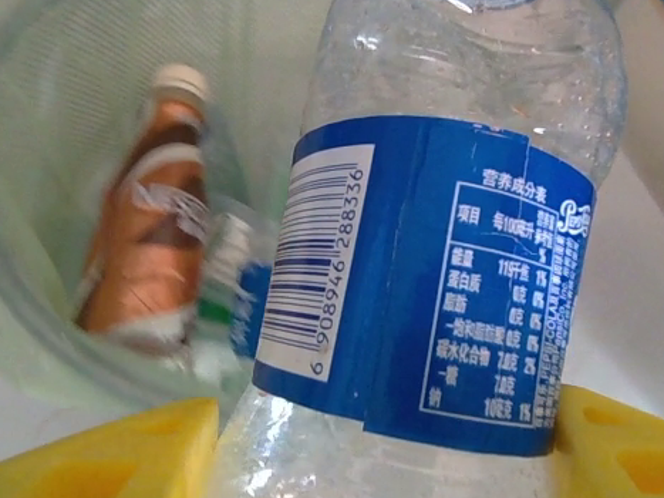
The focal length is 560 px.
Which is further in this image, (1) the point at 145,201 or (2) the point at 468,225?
(1) the point at 145,201

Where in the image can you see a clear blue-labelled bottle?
(440,258)

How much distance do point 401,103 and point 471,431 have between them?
0.04m

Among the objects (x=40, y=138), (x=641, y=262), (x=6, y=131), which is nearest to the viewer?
(x=6, y=131)

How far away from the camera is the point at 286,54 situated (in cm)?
35.5

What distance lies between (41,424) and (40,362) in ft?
0.93

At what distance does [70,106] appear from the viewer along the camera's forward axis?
0.28 meters

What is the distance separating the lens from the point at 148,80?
1.084ft

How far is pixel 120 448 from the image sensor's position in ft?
0.25

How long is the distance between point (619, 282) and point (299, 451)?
24.80 inches

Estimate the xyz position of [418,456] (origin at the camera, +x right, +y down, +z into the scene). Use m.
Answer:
(0.011, 0.025, 0.068)

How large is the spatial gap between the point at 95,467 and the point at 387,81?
0.06 metres

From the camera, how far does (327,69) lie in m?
0.09

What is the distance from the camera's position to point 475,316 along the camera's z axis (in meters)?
0.07

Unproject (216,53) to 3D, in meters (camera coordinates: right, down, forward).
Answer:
(-0.071, -0.121, 0.344)

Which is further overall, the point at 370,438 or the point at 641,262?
the point at 641,262

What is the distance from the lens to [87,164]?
32.3 cm

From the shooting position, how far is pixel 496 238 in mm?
72
